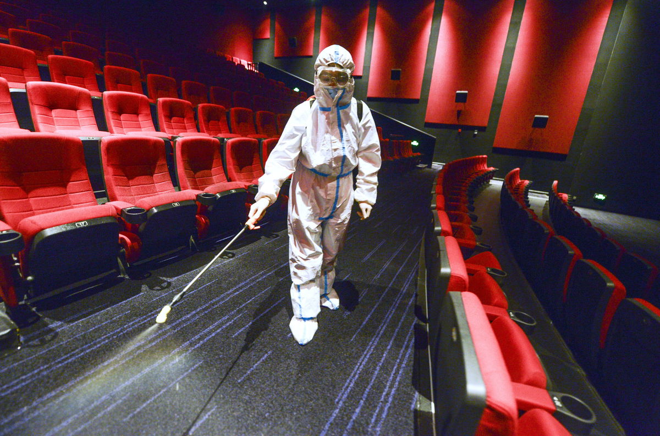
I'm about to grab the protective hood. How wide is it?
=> Roughly 20 centimetres.
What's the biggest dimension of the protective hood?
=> About 31 centimetres, I think.
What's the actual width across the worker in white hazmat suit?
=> Around 61 centimetres, I'd say.
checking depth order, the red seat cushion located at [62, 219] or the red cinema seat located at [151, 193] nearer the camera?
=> Should be the red seat cushion.
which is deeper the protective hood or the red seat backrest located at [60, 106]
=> Probably the red seat backrest.
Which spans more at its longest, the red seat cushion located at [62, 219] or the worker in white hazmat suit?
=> The worker in white hazmat suit is larger.
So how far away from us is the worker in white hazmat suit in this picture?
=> Estimated at 182 centimetres.
